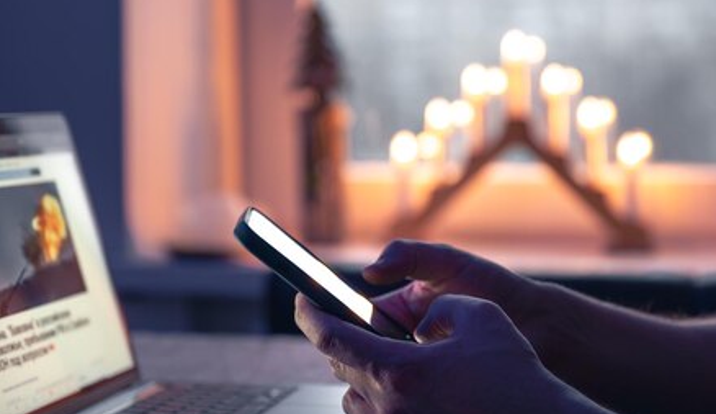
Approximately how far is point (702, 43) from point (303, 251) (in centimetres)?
147

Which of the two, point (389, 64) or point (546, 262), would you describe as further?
point (389, 64)

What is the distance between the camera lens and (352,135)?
91.4 inches

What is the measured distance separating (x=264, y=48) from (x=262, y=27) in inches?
1.5

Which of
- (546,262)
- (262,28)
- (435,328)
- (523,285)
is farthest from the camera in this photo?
(262,28)

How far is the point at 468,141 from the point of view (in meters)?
2.25

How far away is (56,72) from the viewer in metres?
1.96

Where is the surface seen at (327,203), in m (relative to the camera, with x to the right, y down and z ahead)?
(-0.05, -0.01, 2.16)

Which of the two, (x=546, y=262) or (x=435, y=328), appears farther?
(x=546, y=262)

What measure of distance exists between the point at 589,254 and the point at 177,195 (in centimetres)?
70

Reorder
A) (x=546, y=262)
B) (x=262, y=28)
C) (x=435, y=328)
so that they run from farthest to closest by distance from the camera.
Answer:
1. (x=262, y=28)
2. (x=546, y=262)
3. (x=435, y=328)

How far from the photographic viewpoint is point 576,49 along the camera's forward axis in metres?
2.23

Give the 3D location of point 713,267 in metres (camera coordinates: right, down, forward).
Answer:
(0.51, 0.09, 1.81)

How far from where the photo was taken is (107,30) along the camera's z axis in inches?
77.4

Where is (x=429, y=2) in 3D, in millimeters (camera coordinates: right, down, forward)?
(129, -371, 2292)

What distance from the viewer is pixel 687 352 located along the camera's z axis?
1084 millimetres

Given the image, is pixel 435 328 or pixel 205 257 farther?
pixel 205 257

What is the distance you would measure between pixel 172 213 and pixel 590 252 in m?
0.71

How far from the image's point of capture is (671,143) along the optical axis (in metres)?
2.19

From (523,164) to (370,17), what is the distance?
392 mm

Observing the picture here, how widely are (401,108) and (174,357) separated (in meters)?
1.10

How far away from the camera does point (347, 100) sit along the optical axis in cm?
232

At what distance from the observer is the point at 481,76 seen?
2.17 meters
